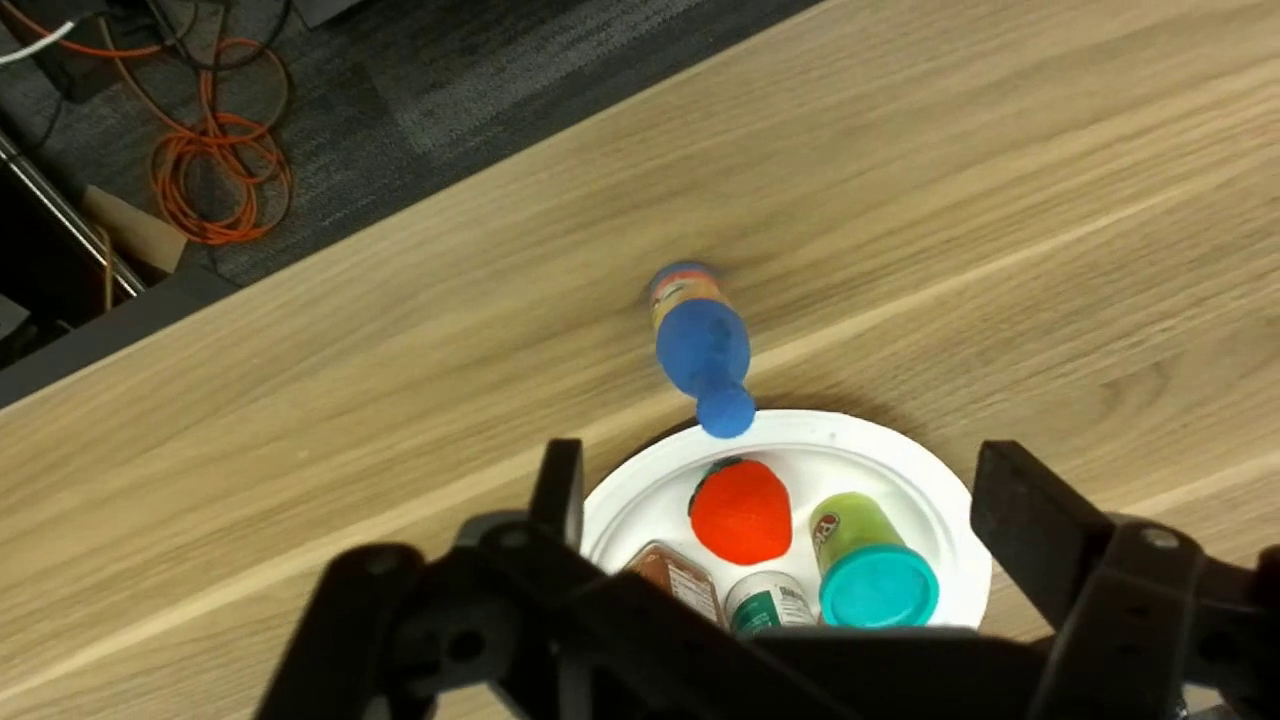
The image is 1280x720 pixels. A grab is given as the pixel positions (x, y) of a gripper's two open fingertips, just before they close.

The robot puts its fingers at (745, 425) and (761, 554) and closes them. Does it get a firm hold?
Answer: No

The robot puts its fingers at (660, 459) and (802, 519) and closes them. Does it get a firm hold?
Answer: No

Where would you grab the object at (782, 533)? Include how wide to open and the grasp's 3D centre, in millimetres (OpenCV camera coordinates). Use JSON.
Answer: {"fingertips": [[666, 515], [804, 477]], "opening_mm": 66, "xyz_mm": [42, 61, 340]}

